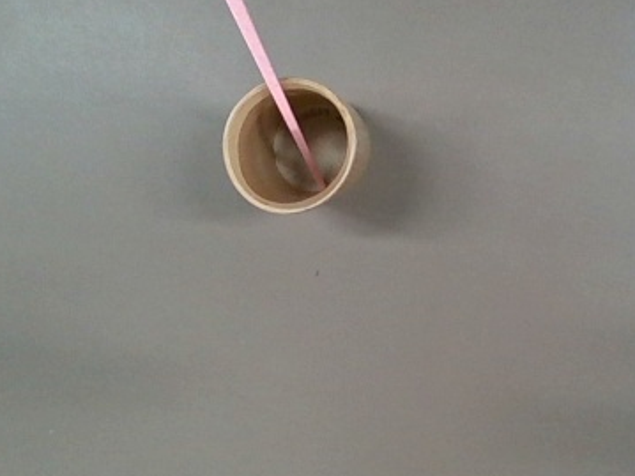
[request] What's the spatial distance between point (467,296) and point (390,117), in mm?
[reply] 156
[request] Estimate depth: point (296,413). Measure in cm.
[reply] 58.3
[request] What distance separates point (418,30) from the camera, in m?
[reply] 0.526
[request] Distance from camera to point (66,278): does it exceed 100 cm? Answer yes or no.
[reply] no
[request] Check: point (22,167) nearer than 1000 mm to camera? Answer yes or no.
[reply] yes
